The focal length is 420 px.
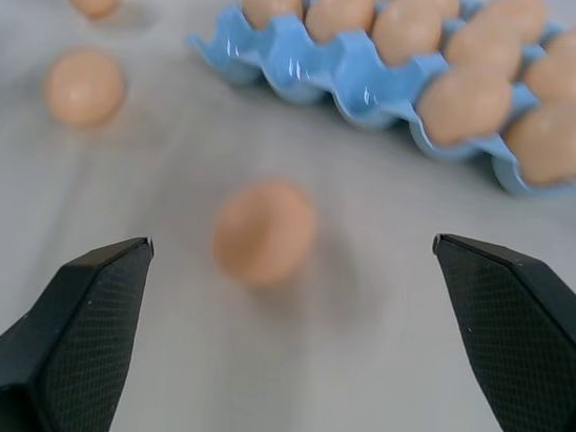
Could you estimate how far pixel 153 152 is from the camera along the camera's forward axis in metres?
0.231

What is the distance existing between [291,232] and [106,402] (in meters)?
0.101

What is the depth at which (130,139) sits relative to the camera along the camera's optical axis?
0.783ft

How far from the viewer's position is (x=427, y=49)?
248 mm

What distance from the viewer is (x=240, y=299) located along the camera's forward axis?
0.555 ft

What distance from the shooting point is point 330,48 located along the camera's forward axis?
0.252 m

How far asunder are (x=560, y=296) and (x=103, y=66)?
0.792 ft

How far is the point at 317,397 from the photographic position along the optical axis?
0.475 feet

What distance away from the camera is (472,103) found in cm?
21.1

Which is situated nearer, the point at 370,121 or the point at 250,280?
the point at 250,280

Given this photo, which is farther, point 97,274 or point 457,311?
point 457,311

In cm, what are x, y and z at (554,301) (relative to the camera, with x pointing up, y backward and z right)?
(-1.4, -6.8, 4.3)

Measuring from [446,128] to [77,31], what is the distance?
0.290 metres

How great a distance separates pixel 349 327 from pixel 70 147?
18.4cm

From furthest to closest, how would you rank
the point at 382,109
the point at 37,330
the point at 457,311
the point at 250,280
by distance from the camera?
the point at 382,109, the point at 250,280, the point at 457,311, the point at 37,330

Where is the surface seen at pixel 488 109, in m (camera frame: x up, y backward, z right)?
(0.053, -0.209, 0.100)

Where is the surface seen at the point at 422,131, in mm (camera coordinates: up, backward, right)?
(44, -219, 70)

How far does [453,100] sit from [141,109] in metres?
0.181

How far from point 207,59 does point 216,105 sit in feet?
0.102

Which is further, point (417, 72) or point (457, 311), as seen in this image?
point (417, 72)

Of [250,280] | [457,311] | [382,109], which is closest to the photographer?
[457,311]

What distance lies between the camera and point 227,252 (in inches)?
6.20

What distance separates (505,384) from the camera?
0.244 feet
